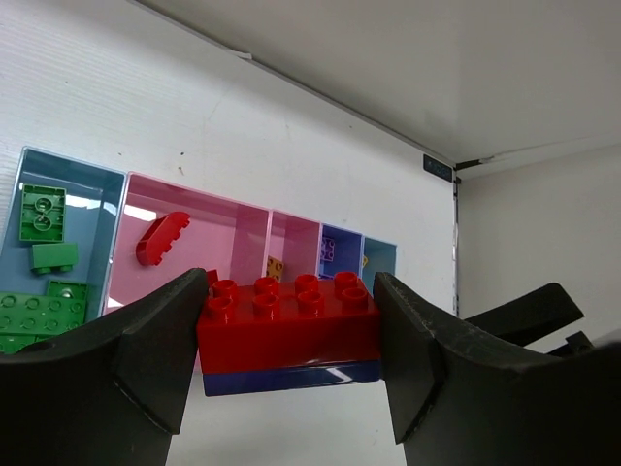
Operator: Told to pick the object farther right in the photo, which should the robot choose: the green brick at column 42, row 225 or the red lego at column 270, row 324?
(a) the green brick (b) the red lego
Robot: (b) the red lego
Operator: Reading the picture downward from its upper edge, which comes last, the red lego at column 270, row 324 or the green brick at column 42, row 225?
(a) the green brick (b) the red lego
Robot: (b) the red lego
Operator: To line the red lego at column 270, row 324 up horizontally with the green brick at column 42, row 225 in the image, which way should it not slide, right or left?
(a) left (b) right
Robot: (b) right
Operator: If you pan a magnifier downward starting at the photo's top edge, which of the green brick at column 42, row 225 or the red lego at column 270, row 324 does it pass over first?
(a) the green brick (b) the red lego
Robot: (a) the green brick
